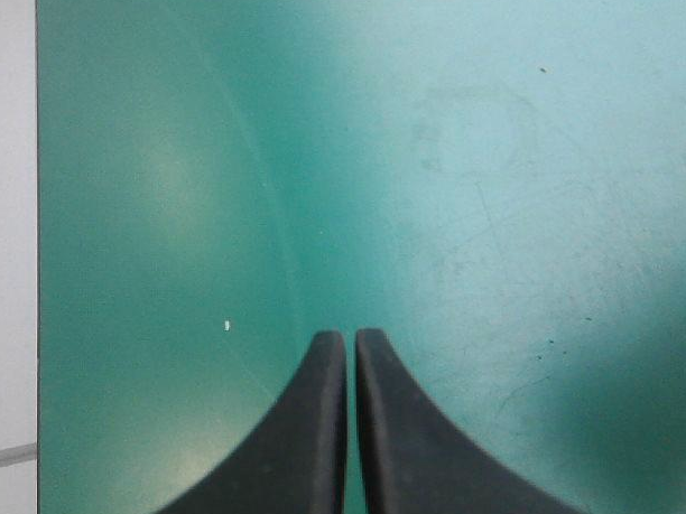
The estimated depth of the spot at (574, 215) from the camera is 16 inches.
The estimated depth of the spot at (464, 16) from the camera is 18 inches.
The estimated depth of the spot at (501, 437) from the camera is 15 inches.
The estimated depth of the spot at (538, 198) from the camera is 16 inches.
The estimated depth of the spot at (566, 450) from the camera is 14 inches.
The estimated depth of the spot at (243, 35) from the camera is 19 inches.
